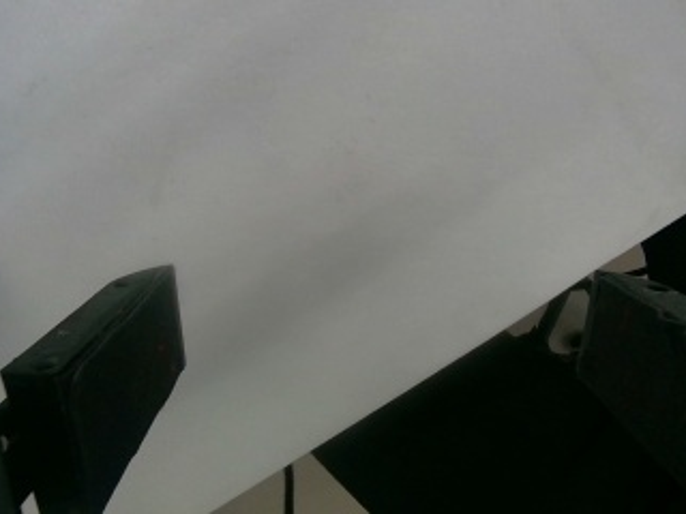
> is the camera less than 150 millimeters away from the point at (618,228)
No
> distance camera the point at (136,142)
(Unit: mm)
Looks like 160 millimeters.
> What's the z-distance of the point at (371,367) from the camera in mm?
Depth: 194 millimeters.
